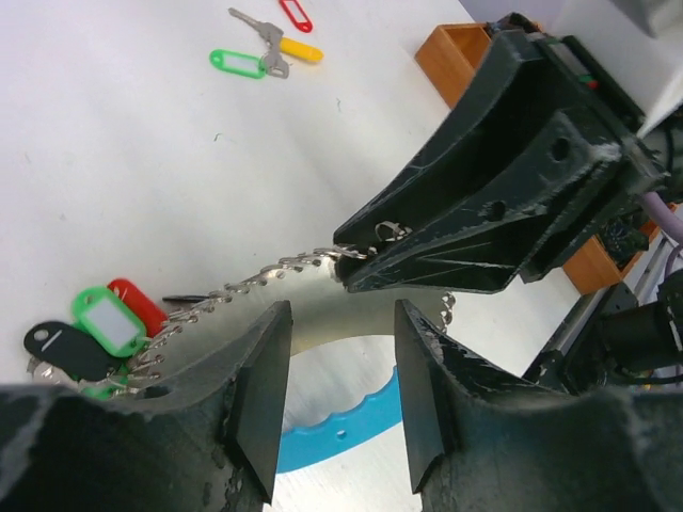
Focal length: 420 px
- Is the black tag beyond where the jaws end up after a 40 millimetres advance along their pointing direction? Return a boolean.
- false
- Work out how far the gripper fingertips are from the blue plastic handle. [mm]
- 122 millimetres
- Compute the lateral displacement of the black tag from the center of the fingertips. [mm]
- left: 146 millimetres
